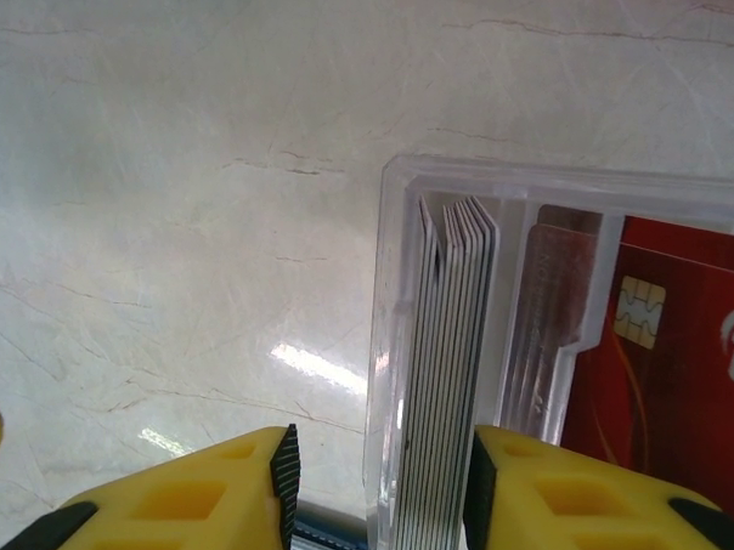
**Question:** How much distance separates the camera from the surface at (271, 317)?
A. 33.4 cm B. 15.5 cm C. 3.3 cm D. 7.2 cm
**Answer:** B

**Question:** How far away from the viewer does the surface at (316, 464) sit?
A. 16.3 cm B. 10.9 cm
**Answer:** A

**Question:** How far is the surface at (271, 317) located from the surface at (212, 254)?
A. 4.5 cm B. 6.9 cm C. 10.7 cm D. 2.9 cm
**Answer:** D

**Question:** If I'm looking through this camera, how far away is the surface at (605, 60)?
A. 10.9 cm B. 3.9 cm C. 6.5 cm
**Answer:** A

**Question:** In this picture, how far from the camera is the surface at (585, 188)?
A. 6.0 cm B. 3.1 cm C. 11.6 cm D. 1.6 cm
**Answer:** C

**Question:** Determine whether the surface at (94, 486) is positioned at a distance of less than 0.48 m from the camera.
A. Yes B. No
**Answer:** A

